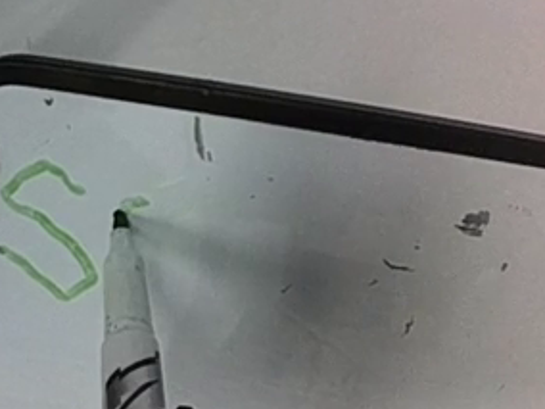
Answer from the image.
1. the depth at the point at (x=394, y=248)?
13.9 cm
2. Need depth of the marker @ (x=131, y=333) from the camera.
10.9 cm
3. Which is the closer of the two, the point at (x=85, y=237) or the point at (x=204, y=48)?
the point at (x=85, y=237)
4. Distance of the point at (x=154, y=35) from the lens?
39.9 cm
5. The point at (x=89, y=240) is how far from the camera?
13.8 cm
